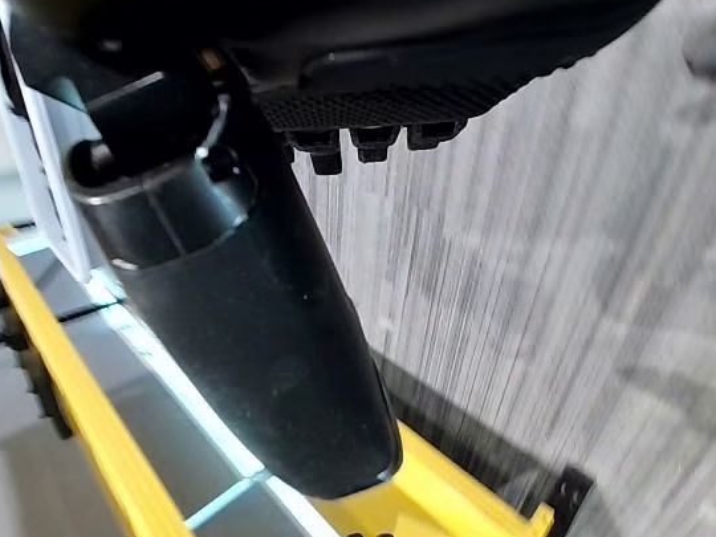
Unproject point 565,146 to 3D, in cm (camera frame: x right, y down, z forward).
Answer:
(31.4, -18.5, 63.2)

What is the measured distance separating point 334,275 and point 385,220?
87.6 cm

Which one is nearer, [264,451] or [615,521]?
[264,451]

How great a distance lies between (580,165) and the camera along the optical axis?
0.624 metres

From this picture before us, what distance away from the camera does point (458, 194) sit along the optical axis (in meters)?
0.790

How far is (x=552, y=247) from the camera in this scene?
68.6cm

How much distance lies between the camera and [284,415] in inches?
3.04

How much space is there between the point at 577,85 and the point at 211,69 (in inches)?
26.88

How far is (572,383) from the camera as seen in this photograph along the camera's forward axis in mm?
725

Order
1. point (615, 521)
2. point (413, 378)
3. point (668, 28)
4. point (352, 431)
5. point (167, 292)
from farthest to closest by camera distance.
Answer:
point (413, 378) → point (615, 521) → point (668, 28) → point (352, 431) → point (167, 292)

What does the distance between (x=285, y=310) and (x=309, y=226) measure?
0.016m

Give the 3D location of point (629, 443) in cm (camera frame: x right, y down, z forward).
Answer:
(44.4, 28.8, 68.2)

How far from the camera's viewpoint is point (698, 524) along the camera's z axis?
63.4 centimetres

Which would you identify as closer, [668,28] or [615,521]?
[668,28]

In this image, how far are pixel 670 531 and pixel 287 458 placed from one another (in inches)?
34.30

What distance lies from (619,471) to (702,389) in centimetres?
21.3

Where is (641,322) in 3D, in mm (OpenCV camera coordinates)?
(421, 82, 623)

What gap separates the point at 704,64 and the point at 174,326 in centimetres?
66.9

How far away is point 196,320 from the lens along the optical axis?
64mm

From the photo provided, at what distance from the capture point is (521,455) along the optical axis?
842 mm

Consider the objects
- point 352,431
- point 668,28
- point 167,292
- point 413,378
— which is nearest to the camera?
point 167,292

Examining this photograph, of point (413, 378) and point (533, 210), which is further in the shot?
point (413, 378)

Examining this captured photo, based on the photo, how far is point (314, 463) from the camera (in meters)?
0.086
